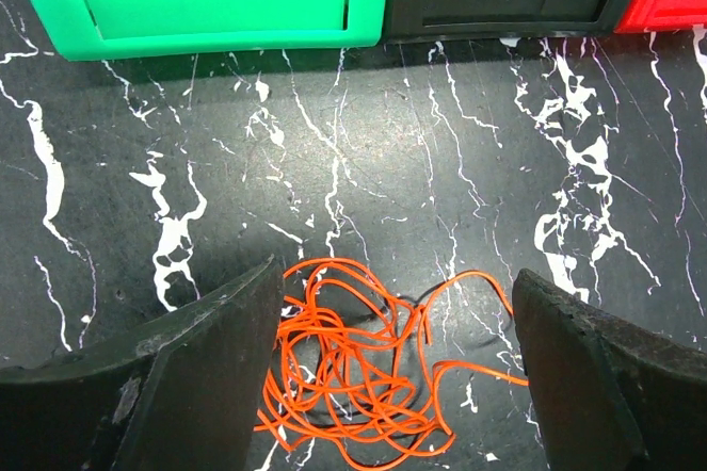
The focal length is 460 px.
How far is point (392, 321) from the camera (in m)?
0.217
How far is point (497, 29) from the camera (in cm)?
21.1
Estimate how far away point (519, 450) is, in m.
0.248
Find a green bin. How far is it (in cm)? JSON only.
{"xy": [131, 15], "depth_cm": 15.9}
